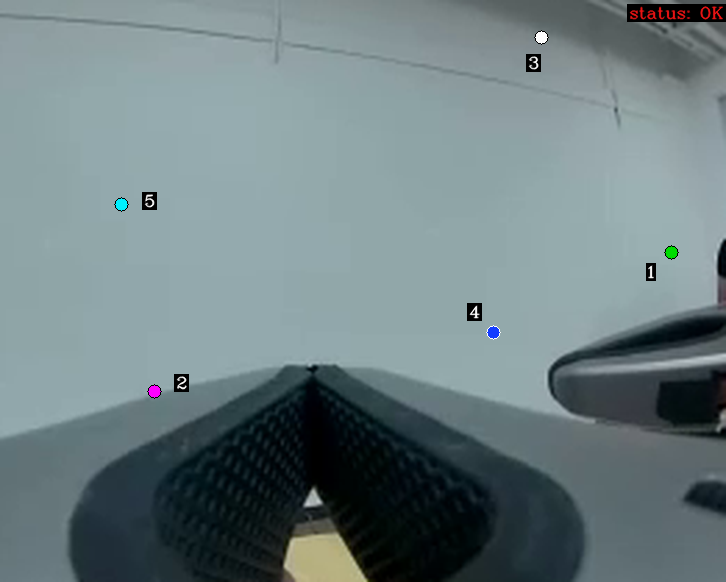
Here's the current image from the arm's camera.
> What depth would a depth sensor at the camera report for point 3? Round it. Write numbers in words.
eight feet
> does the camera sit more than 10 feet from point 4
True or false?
false
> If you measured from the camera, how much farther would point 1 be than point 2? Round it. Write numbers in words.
five feet
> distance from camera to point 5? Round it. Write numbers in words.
five feet
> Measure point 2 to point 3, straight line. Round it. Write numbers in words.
ten feet
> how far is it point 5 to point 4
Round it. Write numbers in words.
six feet
